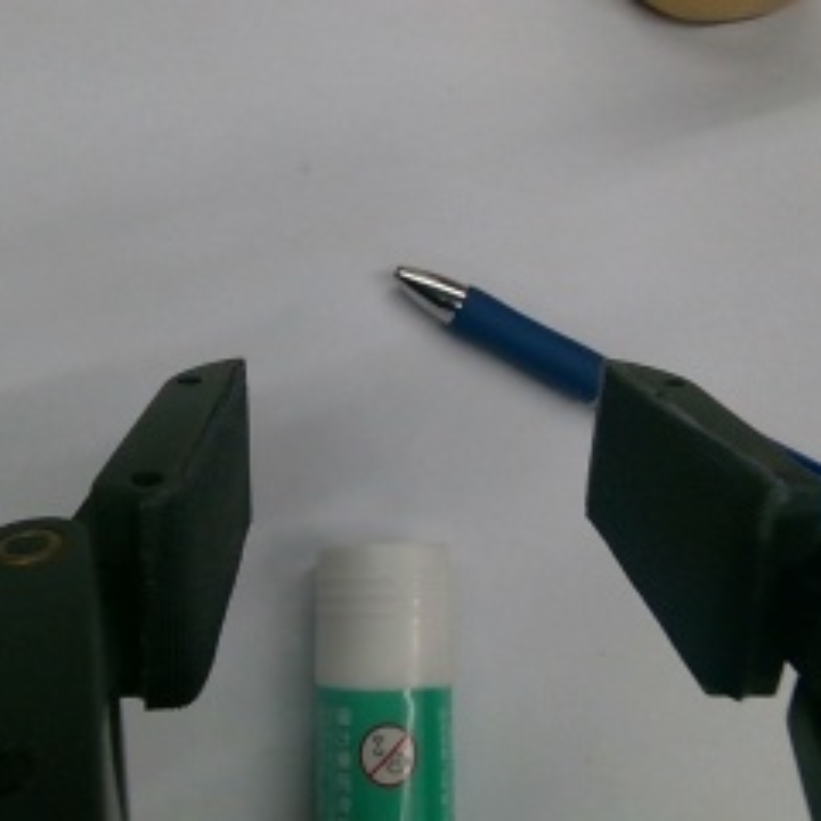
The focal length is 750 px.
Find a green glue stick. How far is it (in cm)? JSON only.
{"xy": [381, 596], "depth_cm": 13.3}
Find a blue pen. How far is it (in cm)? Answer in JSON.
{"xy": [531, 347], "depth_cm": 16.8}
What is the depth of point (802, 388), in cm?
19.7
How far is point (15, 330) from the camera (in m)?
0.149
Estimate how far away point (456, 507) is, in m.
0.164
